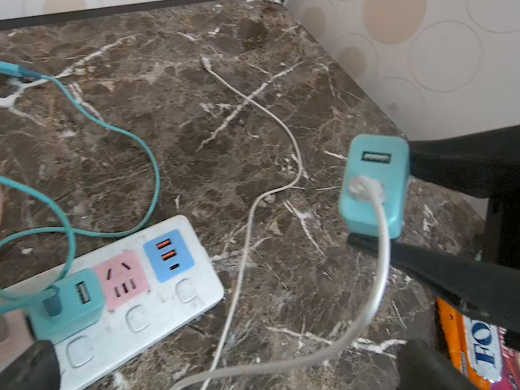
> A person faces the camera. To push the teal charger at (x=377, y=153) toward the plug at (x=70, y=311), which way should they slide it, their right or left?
Right
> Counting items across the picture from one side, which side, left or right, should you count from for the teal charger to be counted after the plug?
Left
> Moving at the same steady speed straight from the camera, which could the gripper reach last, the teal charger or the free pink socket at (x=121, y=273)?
The free pink socket
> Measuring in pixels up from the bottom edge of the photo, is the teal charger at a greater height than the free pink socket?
Yes
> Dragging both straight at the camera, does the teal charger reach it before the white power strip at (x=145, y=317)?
Yes
